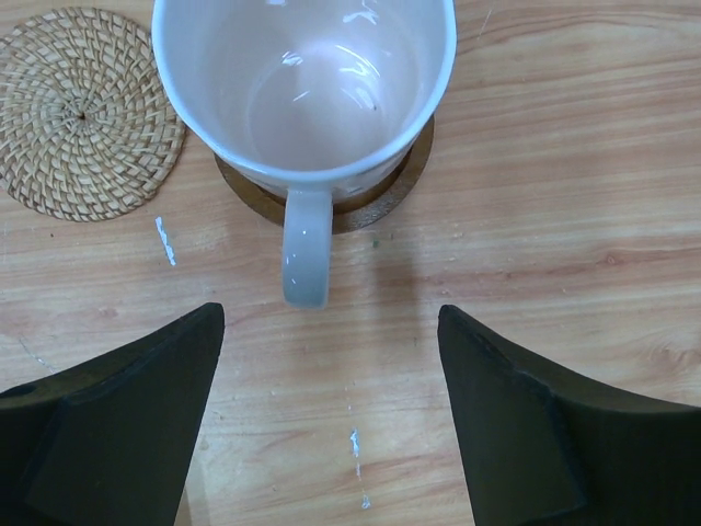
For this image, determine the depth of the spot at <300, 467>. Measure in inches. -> Around 8.6 in.
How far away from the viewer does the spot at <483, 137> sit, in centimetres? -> I'd say 21.8 cm.
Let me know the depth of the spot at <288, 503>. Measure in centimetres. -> 21.9 cm.
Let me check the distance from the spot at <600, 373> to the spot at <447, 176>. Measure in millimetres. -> It comes to 130 mm.
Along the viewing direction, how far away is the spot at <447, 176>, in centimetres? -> It's roughly 21.8 cm from the lens.
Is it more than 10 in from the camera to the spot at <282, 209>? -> no
